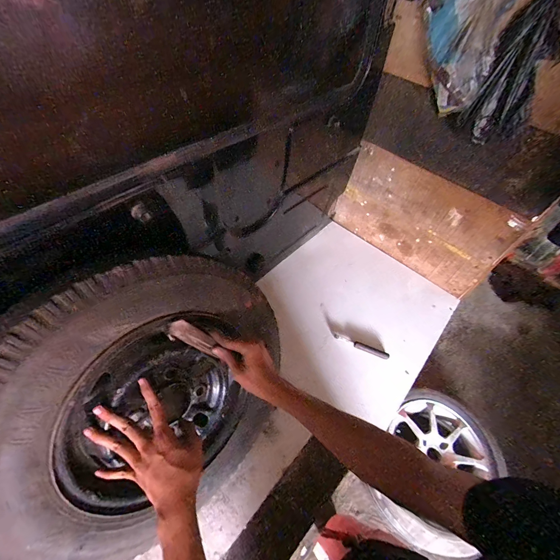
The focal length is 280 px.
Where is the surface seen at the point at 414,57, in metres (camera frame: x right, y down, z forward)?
(0.321, -0.532, 0.663)

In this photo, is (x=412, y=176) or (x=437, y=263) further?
(x=437, y=263)

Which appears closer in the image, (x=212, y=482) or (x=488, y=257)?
(x=212, y=482)

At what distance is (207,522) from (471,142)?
3.414 feet

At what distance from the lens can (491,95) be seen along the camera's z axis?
580mm

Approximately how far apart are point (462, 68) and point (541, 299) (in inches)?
87.89

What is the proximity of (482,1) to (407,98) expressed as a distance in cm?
23.1

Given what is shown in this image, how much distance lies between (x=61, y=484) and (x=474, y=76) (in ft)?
3.30

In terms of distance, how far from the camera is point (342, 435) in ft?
1.48

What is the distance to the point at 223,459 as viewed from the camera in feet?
2.16

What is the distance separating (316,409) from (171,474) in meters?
0.23

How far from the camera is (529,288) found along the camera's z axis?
2084mm

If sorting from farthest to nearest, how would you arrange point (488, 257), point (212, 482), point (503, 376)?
1. point (503, 376)
2. point (488, 257)
3. point (212, 482)

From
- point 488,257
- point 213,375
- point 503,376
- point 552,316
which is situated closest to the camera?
point 213,375

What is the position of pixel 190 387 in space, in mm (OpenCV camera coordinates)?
(-167, 202, 539)

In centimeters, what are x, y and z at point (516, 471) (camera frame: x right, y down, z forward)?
(89.7, 72.7, 108.3)

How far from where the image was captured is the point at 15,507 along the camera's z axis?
0.35 m

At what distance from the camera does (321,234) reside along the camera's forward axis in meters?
1.09

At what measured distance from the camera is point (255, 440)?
27.52 inches

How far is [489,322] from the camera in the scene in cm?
177.0

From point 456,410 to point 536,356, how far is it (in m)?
0.47

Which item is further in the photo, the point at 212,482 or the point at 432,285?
the point at 432,285

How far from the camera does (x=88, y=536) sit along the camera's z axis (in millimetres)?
423
